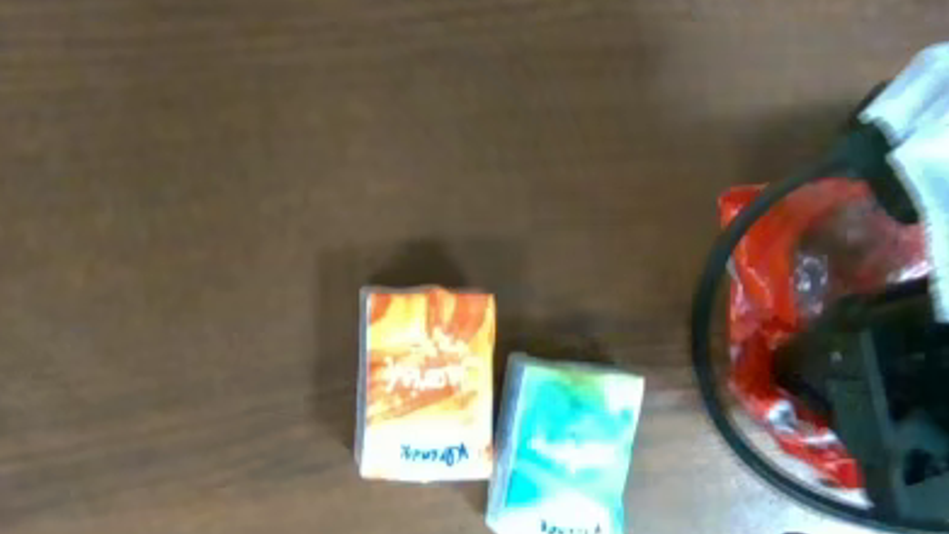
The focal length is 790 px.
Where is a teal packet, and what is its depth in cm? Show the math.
Pixel: (571, 401)
Edge pixels: (499, 446), (627, 463)
Size in the image = √((627 - 499)² + (463 - 446)²) = 129 px
Physical size ≈ 5.2 cm
Depth = focal length × physical size / size in the image = 790 × 5.2 / 129 = 31.8 cm
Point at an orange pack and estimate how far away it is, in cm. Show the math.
Pixel: (425, 326)
Edge pixels: (423, 480), (426, 288)
Size in the image = √((426 - 423)² + (480 - 288)²) = 192 px
Physical size ≈ 7.5 cm
Depth = focal length × physical size / size in the image = 790 × 7.5 / 192 = 30.9 cm
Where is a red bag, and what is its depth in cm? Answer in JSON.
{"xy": [826, 246], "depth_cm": 32.4}
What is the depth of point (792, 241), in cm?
32.4
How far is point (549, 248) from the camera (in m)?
0.342
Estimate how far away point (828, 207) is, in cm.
32.4
